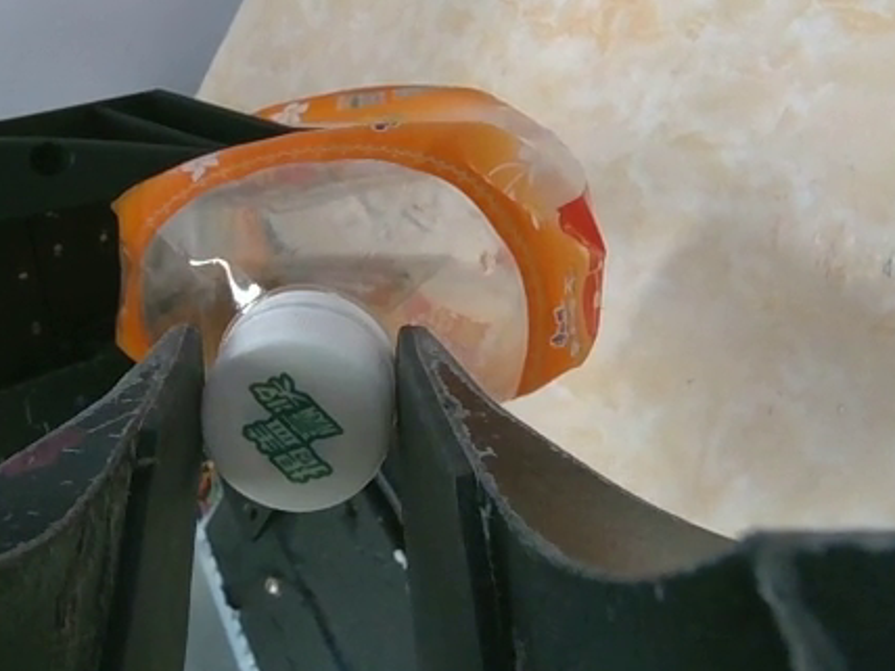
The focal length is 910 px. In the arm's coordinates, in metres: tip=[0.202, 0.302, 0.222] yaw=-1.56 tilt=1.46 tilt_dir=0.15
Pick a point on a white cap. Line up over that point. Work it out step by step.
White cap: at (295, 421)
Going straight down, the gripper lands at: (304, 343)
Offset right in the picture ≈ 0.005 m
Offset up in the picture ≈ -0.015 m
Picture right, in the arm's axes = (cos(yaw), sin(yaw)) = (cos(-1.56), sin(-1.56)) = (0.011, -1.000)
Picture up, in the arm's axes = (-sin(yaw), cos(yaw)) = (1.000, 0.011)
Move = offset right * picture right + offset up * picture up = 0.005 * (0.011, -1.000) + (-0.015) * (1.000, 0.011) = (-0.015, -0.005) m
Goal = tip + move = (0.202, 0.302) + (-0.015, -0.005) = (0.187, 0.297) m
Length of the move = sqrt((-0.015)^2 + (-0.005)^2) = 0.016 m
Lined up already (within 0.02 m)? 0.016 < 0.02, so yes
